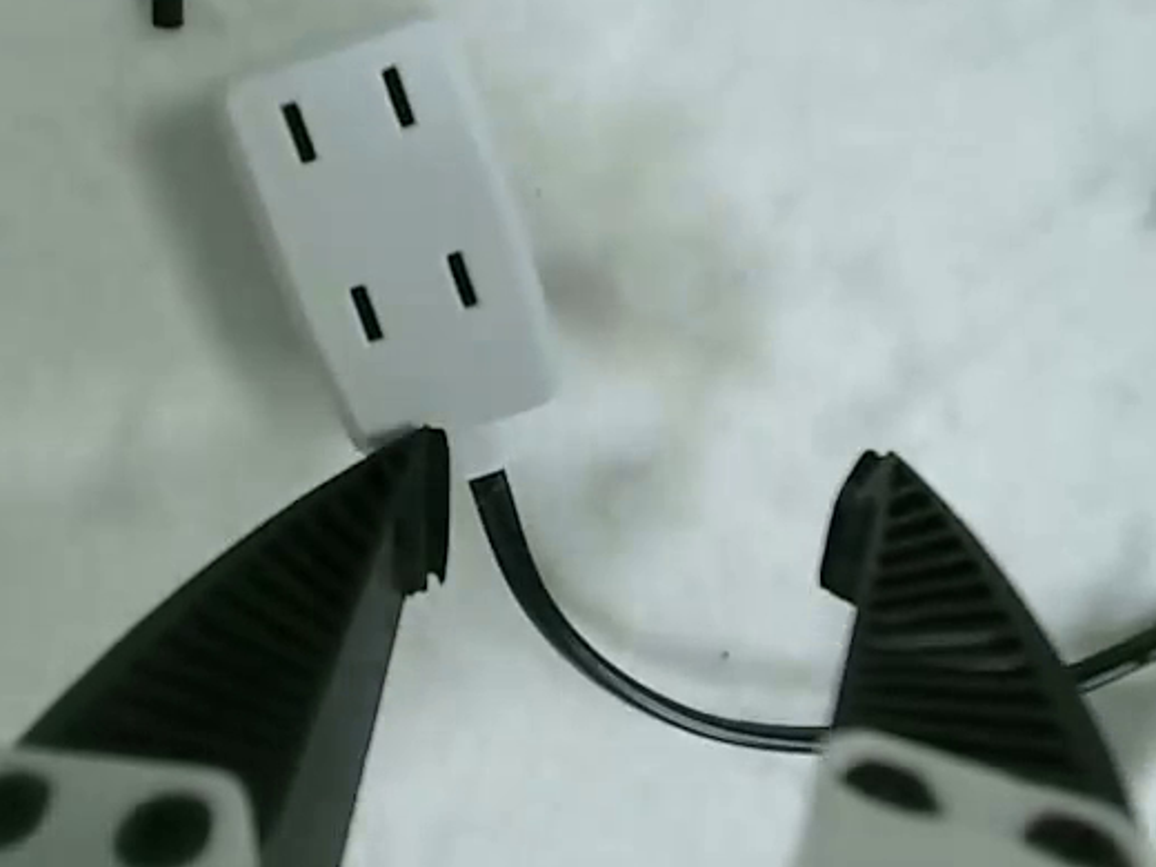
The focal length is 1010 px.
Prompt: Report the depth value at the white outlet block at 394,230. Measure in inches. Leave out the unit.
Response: 4.6

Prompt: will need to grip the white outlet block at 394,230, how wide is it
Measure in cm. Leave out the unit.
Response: 2.8

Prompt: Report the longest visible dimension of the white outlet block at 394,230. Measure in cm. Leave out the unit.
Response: 4.5

